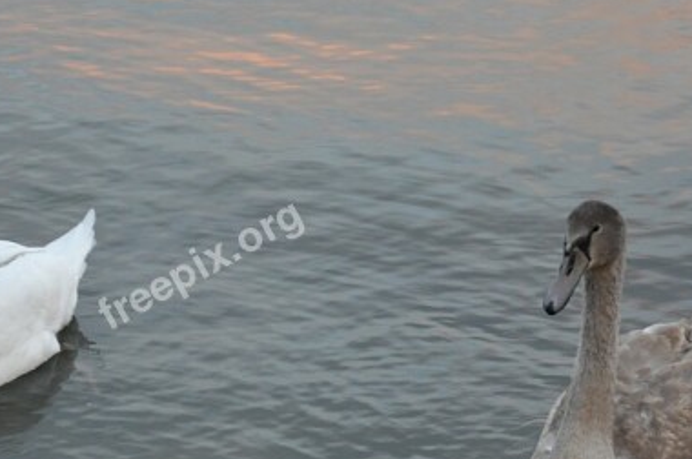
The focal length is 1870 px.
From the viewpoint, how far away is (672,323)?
10.4 metres

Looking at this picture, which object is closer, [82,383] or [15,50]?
[82,383]

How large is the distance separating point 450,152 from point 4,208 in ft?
10.8

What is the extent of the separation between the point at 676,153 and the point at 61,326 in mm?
4879

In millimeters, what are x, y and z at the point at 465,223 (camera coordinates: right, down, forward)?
(799, -41, 12638)

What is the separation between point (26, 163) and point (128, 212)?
1222 millimetres

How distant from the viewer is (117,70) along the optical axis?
15.7 meters

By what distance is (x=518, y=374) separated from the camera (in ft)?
34.7

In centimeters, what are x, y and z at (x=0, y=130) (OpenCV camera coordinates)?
(-267, -77, 1439)

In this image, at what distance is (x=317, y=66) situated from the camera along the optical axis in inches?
619

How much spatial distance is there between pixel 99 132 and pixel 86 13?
3.09 metres

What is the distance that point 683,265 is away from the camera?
39.5 ft

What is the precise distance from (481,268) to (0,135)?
431 cm

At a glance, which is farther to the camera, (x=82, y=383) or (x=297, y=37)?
(x=297, y=37)

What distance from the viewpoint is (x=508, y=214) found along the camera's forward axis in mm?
12776

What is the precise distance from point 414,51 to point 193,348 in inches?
224

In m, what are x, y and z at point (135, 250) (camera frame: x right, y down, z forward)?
(-1.40, 0.14, 12.38)

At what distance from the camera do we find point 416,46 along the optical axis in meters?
16.1

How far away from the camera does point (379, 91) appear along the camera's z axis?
15.1 meters

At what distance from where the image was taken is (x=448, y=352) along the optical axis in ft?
35.5
